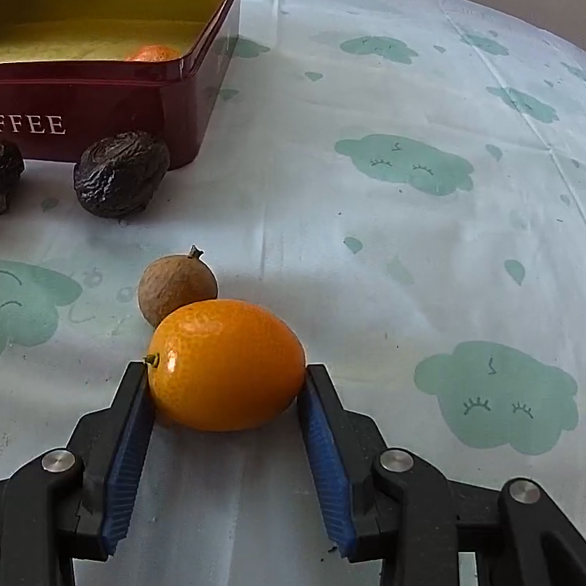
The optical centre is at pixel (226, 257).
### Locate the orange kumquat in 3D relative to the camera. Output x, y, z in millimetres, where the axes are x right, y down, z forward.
0, 24, 102

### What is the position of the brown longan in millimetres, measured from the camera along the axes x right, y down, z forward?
-14, 7, 129

